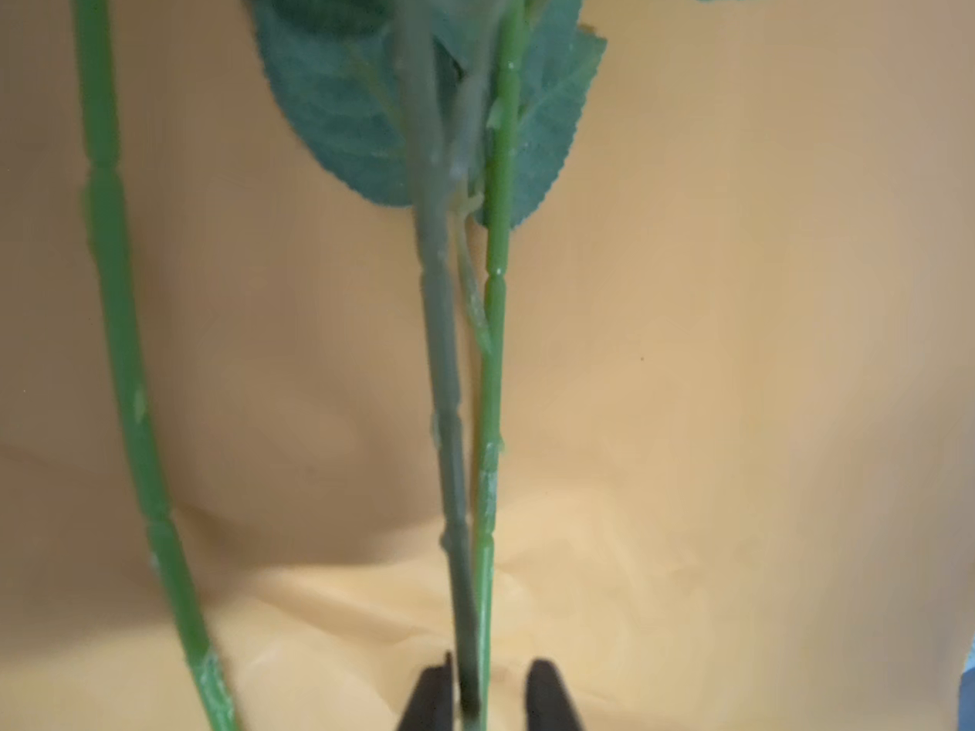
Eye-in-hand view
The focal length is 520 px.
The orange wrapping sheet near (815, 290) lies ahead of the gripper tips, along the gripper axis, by 4 in.
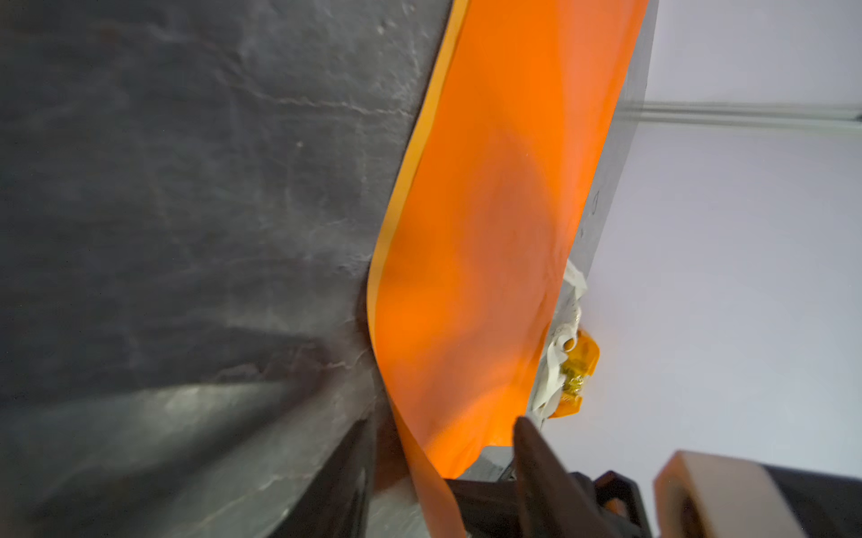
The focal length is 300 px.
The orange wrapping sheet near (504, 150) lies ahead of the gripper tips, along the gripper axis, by 4 in.
